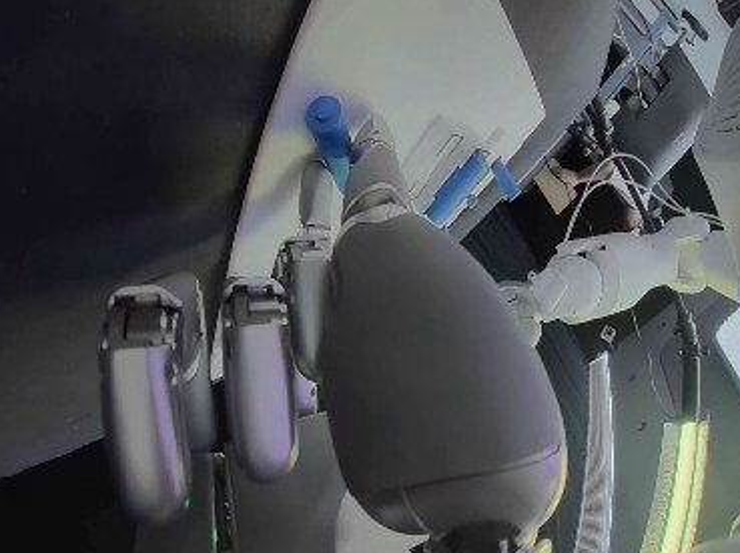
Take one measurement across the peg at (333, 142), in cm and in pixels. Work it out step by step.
Real size ≈ 1.5 cm
Opposite edges: (315, 147), (350, 138)
Size in pixels = sqrt((350 - 315)^2 + (147 - 138)^2) = 36 px
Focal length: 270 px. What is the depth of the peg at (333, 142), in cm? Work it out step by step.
Distance = focal length * real size / size in pixels = 270 * 1.5 / 36 = 11.2 cm
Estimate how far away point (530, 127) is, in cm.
31.3
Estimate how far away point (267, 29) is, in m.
0.071
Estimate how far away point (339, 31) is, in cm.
8.4
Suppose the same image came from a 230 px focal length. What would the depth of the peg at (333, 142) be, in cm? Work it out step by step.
Distance = focal length * real size / size in pixels = 230 * 1.5 / 36 = 9.6 cm
